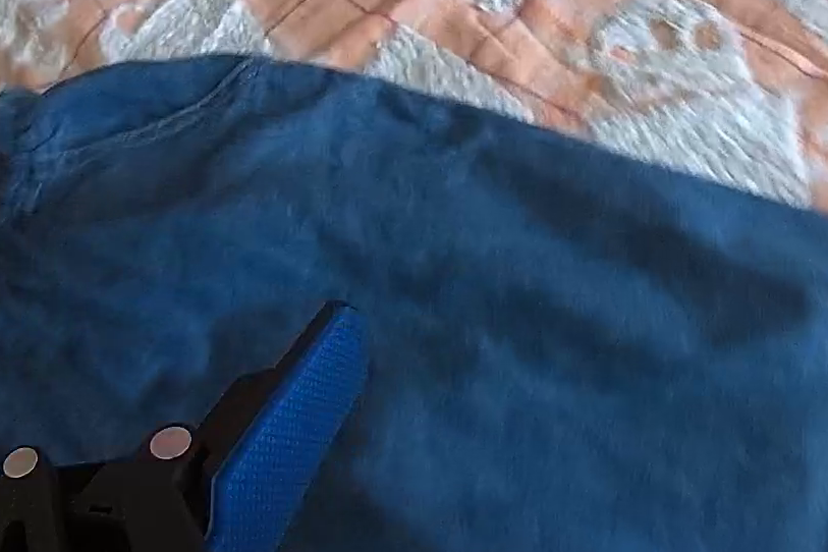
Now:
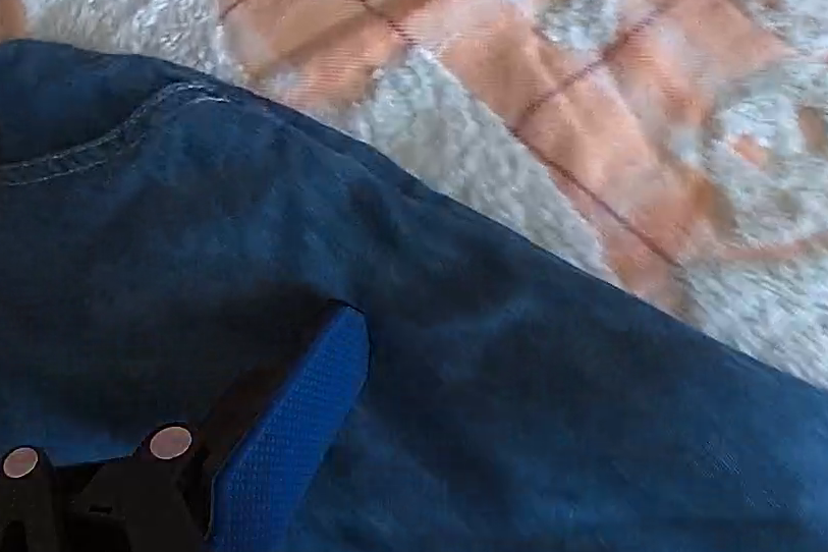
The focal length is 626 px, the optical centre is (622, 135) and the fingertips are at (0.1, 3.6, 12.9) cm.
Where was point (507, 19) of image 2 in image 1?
[454, 2]
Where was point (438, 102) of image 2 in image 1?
[419, 54]
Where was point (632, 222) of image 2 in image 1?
[549, 99]
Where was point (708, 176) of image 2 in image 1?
[596, 71]
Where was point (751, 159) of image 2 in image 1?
[623, 59]
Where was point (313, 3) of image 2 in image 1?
[328, 14]
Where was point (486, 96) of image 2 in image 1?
[448, 45]
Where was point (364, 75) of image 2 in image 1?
[370, 47]
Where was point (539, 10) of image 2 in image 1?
out of view
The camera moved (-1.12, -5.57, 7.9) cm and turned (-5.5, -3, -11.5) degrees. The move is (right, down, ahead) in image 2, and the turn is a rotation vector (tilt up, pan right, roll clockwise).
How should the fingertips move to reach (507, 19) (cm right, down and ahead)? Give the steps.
Same point in image 1: (454, 2)
Lens distortion: too large to triangulate
Depth by eye ≈ 15.0 cm
Right of the camera = (x - centre x) * depth / focal length = (507 - 622) * 15.0 / 626 = -2.8 cm
Down from the camera = (y - centre y) * depth / focal length = (19 - 135) * 15.0 / 626 = -2.8 cm
From the fingertips = (right, down, depth) - fingertips = (-2.8, -2.8, 15.0) - (0.1, 3.6, 12.9) = (-2.9, -6.4, 2.1) cm
If I closed now, would that point be between the fingertips? no
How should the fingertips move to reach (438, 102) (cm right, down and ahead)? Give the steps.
Same point in image 1: (419, 54)
Lens distortion: small
With the camera's turn undone = (419, 54) rotated by (5.5, 3, 11.5) degrees = (477, -42)
Parallax in y = -42 - 102 = -144 px
Pixels from centre = -42 - 135 = -177 px
Depth = (focal length * move down - pixels from centre * move ahead) / parallax = (626 * (-5.57) - (-177) * 7.9) / (-144) = (-3486.82 - (-1398.3)) / (-144) = -2088.52 / (-144) = 14.5 cm
Right of the camera = (x - centre x) * depth / focal length = (438 - 622) * 14.5 / 626 = -4.3 cm
Down from the camera = (y - centre y) * depth / focal length = (102 - 135) * 14.5 / 626 = -0.8 cm
From the fingertips = (right, down, depth) - fingertips = (-4.3, -0.8, 14.5) - (0.1, 3.6, 12.9) = (-4.4, -4.4, 1.6) cm
If I closed now, would that point be between the fingertips? no
